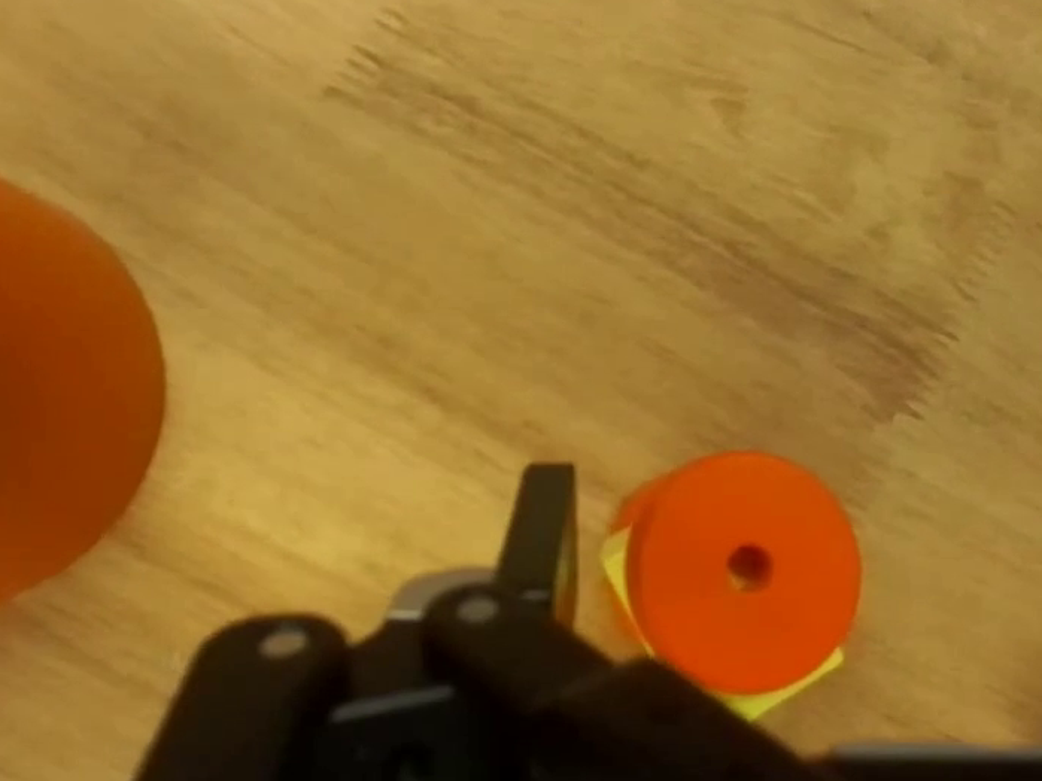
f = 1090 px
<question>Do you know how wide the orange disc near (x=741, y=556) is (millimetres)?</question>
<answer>36</answer>
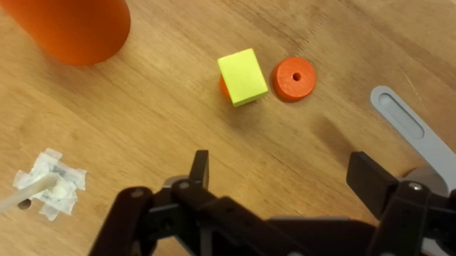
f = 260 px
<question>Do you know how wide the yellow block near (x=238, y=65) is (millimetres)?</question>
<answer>28</answer>
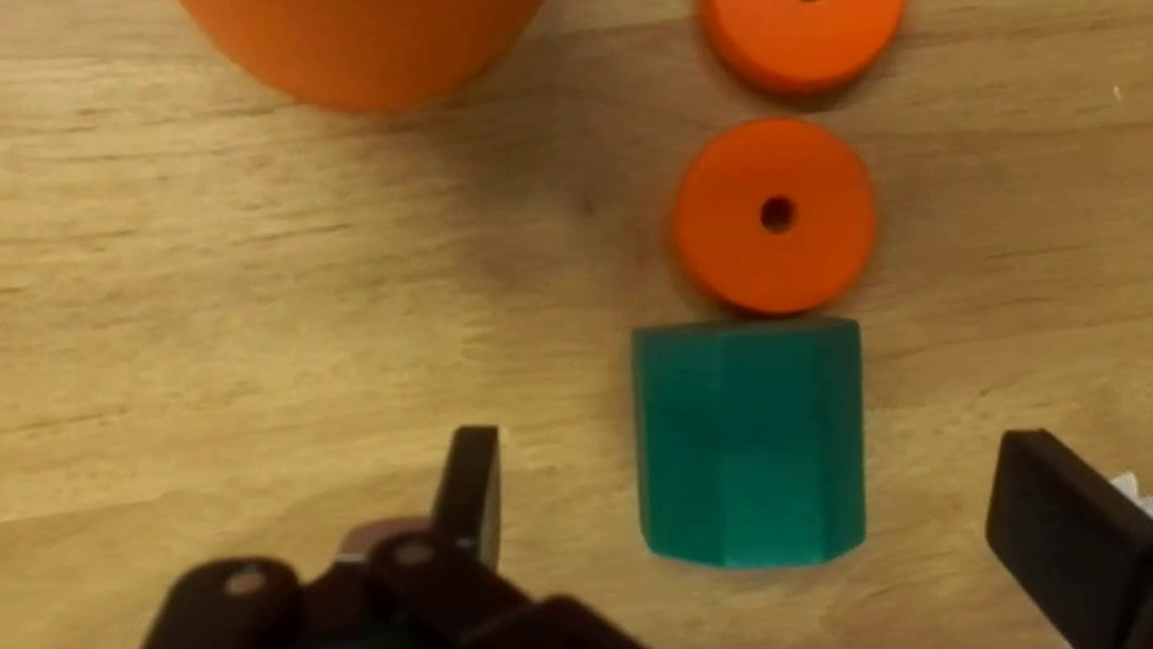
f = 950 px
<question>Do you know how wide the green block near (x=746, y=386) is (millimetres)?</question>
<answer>37</answer>
